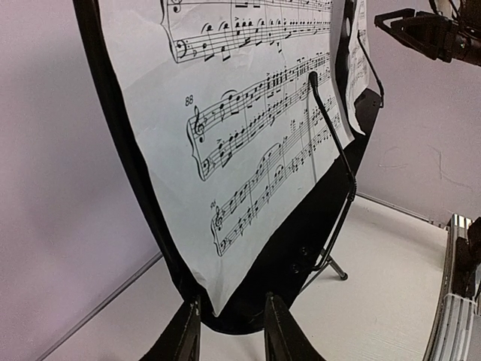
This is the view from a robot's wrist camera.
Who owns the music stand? Can't tell from the photo
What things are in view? Sheet music, a black music stand, gripper fingers, a wall
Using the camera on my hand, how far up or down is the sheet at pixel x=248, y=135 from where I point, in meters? up by 0.056
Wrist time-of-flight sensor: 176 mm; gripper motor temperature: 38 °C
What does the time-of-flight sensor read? 176 mm
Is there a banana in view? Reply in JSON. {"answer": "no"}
